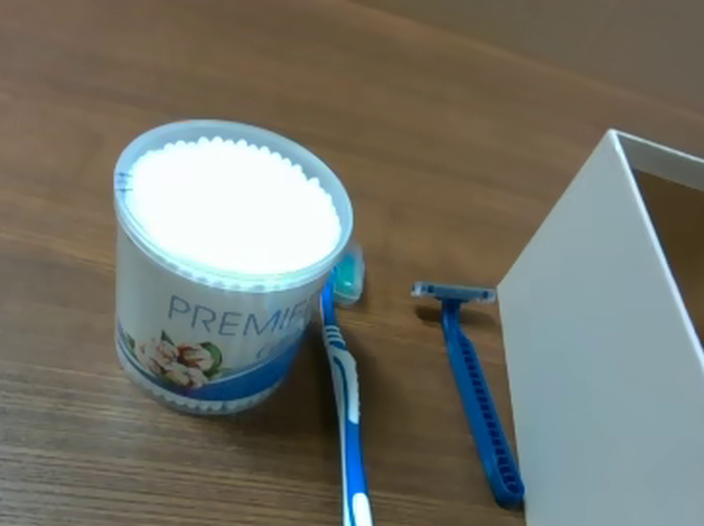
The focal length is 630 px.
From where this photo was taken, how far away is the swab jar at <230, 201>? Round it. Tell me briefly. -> Roughly 0.21 meters from the viewpoint.
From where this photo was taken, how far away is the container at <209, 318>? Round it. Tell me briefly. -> Roughly 0.20 meters from the viewpoint.
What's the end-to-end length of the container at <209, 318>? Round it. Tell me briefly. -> 0.11 meters, roughly.
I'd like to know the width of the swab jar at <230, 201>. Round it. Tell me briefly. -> Best guess: 0.07 meters.
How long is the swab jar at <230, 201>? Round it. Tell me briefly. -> Around 0.11 meters, longest side.
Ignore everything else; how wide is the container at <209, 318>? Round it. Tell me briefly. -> The container at <209, 318>: about 0.07 meters.
